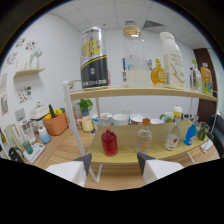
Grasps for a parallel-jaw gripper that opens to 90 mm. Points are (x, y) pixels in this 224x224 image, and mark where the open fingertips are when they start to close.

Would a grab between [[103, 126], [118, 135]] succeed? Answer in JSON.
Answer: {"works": true}

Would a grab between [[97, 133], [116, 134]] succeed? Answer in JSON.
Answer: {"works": true}

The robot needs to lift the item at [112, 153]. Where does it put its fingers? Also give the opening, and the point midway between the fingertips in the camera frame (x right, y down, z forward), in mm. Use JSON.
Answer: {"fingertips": [[97, 135], [120, 131]], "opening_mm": 54, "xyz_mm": [-7, 48, 195]}

